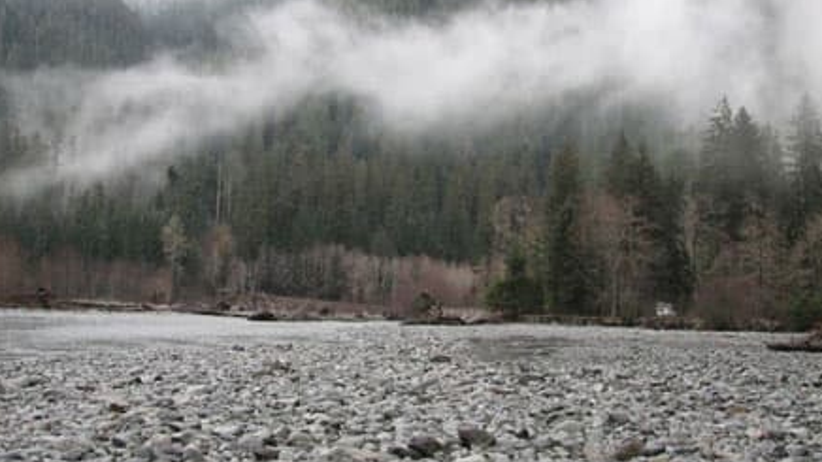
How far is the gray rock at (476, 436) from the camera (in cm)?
688.3
